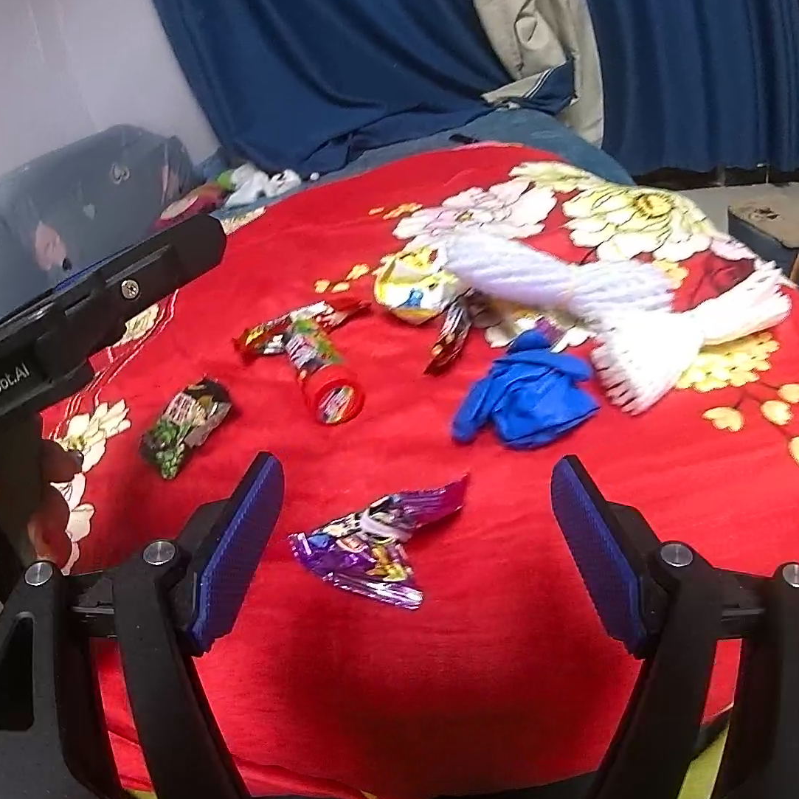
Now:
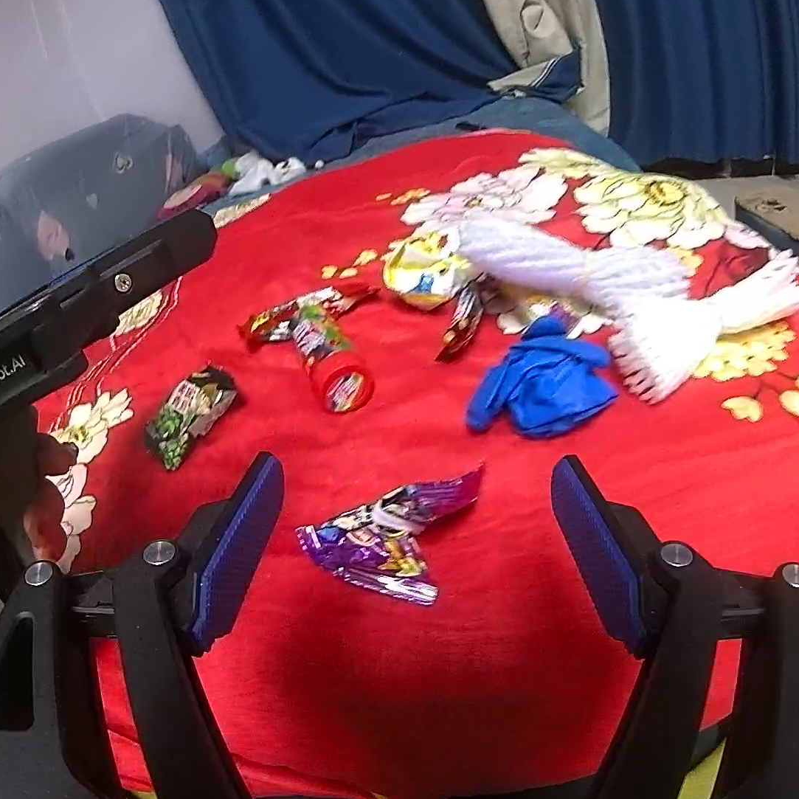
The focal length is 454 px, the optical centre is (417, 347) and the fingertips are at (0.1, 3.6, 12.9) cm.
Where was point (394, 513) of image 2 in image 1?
[381, 521]
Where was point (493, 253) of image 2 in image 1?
[479, 269]
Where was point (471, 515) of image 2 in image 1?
[455, 523]
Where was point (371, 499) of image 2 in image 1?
[360, 508]
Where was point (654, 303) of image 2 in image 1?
[637, 317]
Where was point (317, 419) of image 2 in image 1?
[309, 430]
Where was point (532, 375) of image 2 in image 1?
[514, 388]
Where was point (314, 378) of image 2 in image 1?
[306, 391]
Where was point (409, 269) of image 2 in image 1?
[399, 284]
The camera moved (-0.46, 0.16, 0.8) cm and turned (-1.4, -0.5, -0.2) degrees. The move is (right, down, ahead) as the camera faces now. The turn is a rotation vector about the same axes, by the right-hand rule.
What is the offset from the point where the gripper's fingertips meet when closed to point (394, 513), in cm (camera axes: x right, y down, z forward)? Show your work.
Same point in image 1: (381, 521)
Lens distortion: small
Corrected for the turn = (381, 521) rotated by (1.4, 0.5, 0.2) degrees = (385, 508)
Parallax in x = 385 - 394 = -9 px, too small to triangulate
Depth by eye ≈ 17.2 cm
Right of the camera ≈ -0.9 cm
Down from the camera ≈ 6.6 cm
From the fingertips = (right, down, depth) - fingertips = (-0.9, 6.6, 17.2) - (0.1, 3.6, 12.9) = (-1.0, 3.0, 4.3) cm
Would closing now pinch that exact spot? no
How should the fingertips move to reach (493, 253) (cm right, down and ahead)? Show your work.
Same point in image 1: (479, 269)
Lens distortion: small
Corrected for the turn = (479, 269) rotated by (1.4, 0.5, 0.2) degrees = (484, 258)
Parallax in x = 484 - 493 = -9 px, too small to triangulate
Depth by eye ≈ 26.0 cm
Right of the camera ≈ 4.5 cm
Down from the camera ≈ -5.5 cm
From the fingertips = (right, down, depth) - fingertips = (4.5, -5.5, 26.0) - (0.1, 3.6, 12.9) = (4.4, -9.1, 13.1) cm
Would closing now pinch that exact spot? no
